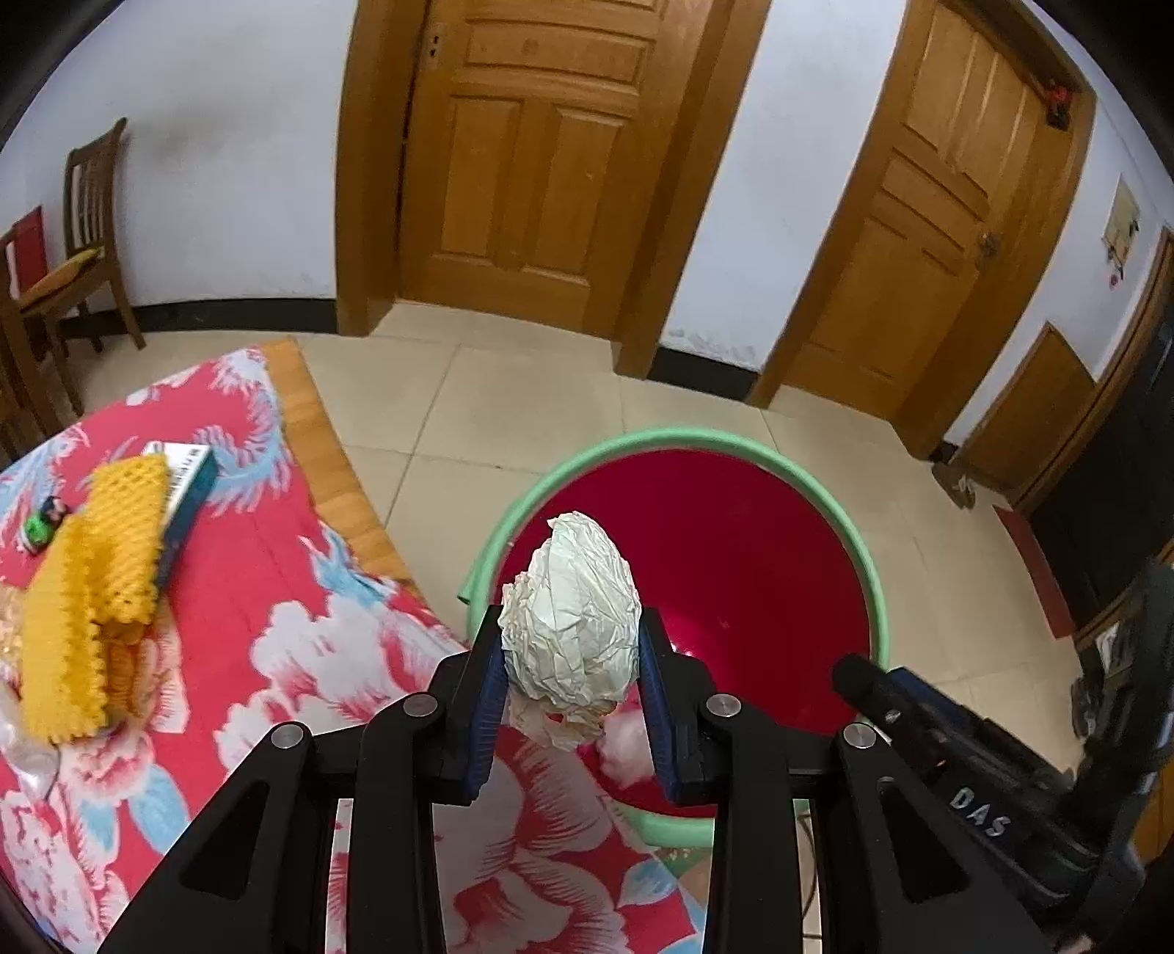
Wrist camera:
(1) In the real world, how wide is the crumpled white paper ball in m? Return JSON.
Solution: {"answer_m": 0.032}
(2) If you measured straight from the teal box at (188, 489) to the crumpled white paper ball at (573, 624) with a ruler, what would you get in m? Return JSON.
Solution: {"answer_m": 0.201}
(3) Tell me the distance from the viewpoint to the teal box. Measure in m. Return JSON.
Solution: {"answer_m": 0.160}
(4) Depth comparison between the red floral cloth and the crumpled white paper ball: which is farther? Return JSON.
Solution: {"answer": "red floral cloth"}
